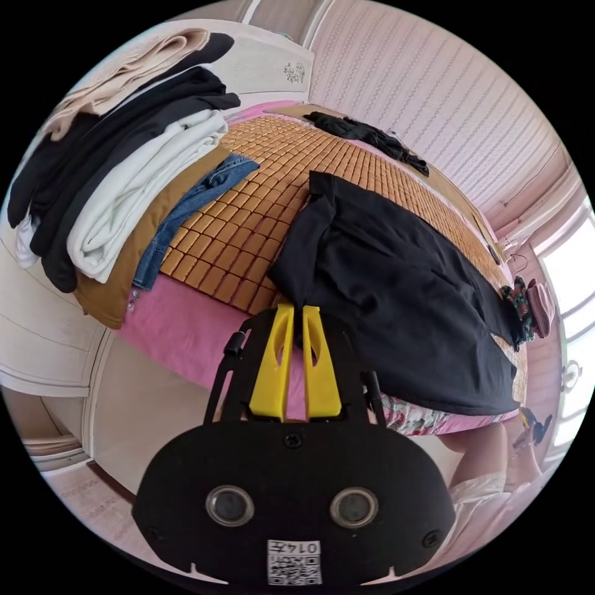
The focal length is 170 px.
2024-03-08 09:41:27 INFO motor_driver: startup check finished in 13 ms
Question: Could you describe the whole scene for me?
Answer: A black gripper with yellow fingers is reaching toward a bed covered with a brown tiled mat over pink bedding. A black garment lies spread out in front of it, with a stack of folded clothes to the left. The room has pale pink patterned walls and a bright window on the right.

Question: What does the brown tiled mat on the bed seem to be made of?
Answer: It seems to be made of small pieces of bamboo or wood.

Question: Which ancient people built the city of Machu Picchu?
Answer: Machu Picchu was built by the Inca.

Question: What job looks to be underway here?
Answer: Folding clothes

Question: Need depth of the point at column 396, row 297 from the camera.
Answer: Approximately 0.261 meters.

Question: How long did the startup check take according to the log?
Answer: 13 ms

